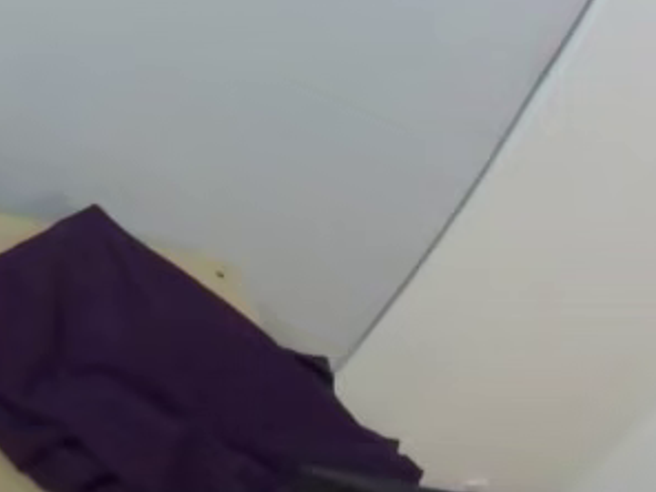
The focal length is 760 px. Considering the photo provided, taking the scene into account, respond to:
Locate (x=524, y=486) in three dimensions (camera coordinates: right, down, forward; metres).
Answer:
(0.421, 0.462, 1.459)

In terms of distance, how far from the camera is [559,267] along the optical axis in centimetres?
93.4

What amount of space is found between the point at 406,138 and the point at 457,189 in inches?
4.36

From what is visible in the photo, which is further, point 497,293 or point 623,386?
point 623,386

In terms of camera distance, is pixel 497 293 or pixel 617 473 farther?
pixel 617 473

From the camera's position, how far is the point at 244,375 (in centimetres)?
42.3

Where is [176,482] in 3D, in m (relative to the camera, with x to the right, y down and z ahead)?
(-0.068, 0.111, 0.341)

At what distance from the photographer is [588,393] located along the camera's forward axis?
1.27 m

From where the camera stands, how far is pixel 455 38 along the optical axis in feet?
2.19

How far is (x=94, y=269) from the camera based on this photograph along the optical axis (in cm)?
43.6

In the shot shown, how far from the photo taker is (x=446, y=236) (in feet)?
2.71

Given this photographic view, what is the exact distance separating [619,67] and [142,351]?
57.7 cm

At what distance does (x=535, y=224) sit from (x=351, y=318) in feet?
0.78

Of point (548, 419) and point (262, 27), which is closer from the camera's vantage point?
point (262, 27)

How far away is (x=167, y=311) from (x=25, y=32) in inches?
8.95

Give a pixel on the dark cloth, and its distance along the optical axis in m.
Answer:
(131, 388), 0.385 m

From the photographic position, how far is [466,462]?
4.103ft

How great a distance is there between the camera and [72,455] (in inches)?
13.37
